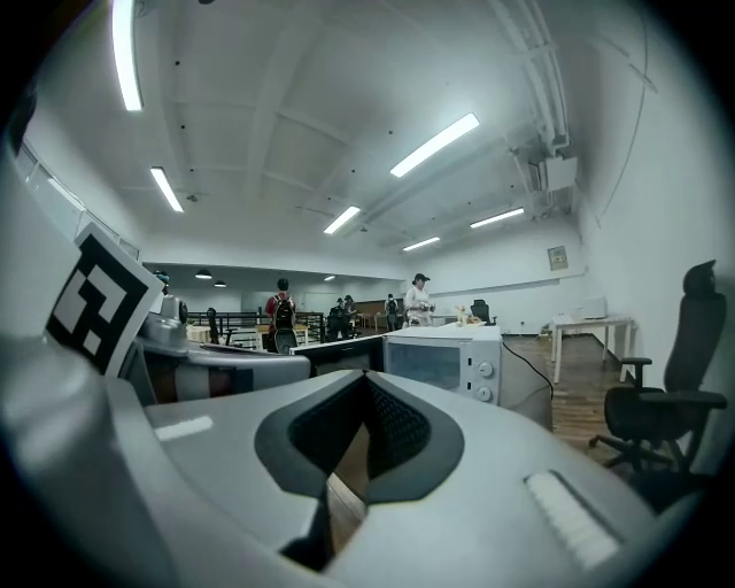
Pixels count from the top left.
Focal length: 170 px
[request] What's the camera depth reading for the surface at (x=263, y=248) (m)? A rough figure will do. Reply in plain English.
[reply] The estimated depth of the surface at (x=263, y=248) from the camera is 4.1 metres.
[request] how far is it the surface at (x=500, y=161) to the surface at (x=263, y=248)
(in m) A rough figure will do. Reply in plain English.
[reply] The actual distance between the surface at (x=500, y=161) and the surface at (x=263, y=248) is close to 5.6 metres.
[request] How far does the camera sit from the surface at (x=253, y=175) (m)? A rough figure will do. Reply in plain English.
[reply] Along the camera's viewing axis, the surface at (x=253, y=175) is 2.7 metres out.
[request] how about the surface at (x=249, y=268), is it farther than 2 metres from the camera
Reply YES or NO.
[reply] YES
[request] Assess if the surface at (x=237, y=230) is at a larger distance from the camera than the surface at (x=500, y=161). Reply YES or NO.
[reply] YES
